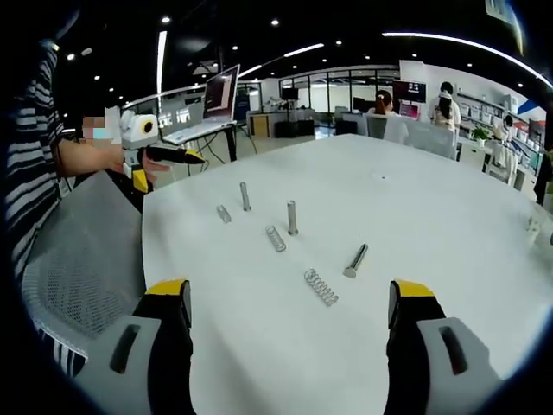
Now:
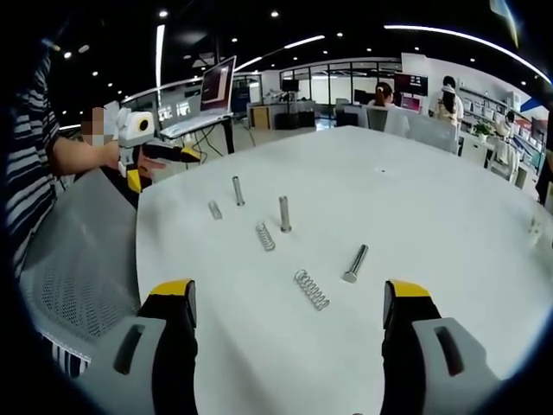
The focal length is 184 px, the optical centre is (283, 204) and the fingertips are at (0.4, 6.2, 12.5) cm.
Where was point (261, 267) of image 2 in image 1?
[271, 268]
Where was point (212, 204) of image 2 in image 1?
[221, 208]
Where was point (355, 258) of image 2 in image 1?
[356, 255]
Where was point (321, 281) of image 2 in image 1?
[328, 279]
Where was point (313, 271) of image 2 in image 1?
[320, 270]
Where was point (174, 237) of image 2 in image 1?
[181, 240]
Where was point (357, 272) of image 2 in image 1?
[357, 268]
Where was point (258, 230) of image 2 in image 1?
[269, 233]
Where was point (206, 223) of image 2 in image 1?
[214, 226]
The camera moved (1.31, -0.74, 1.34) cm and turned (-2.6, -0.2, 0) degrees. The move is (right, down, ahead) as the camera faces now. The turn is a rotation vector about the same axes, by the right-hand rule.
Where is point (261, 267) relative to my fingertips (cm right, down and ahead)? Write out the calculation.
Same point in image 1: (271, 268)
Lens distortion: small
With the camera's turn undone = (271, 268) rotated by (2.6, 0.2, 0) degrees = (272, 259)
Disparity in x = 272 - 261 = 11 px
Pixels from centre = 272 - 283 = -11 px
Depth = (focal length * move right - pixels from centre * move ahead) / disparity = (184 * 1.31 - (-11) * 1.34) / 11 = (241.04 - (-14.74)) / 11 = 255.78 / 11 = 23.3 cm
Right of the camera ~ -2.9 cm
Down from the camera ~ 8.4 cm
Offset = (right, down, depth) - fingertips = (-2.9, 8.4, 23.3) - (0.4, 6.2, 12.5) = (-3.3, 2.2, 10.8) cm
Would the fingertips close on that exact spot? no
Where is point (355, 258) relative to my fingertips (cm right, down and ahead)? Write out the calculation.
Same point in image 1: (356, 255)
Lens distortion: too large to triangulate
Estimated depth ~ 22.2 cm
Right of the camera ~ 9.5 cm
Down from the camera ~ 7.0 cm
Offset = (right, down, depth) - fingertips = (9.5, 7.0, 22.2) - (0.4, 6.2, 12.5) = (9.1, 0.8, 9.7) cm
Would the fingertips close on that exact spot? no
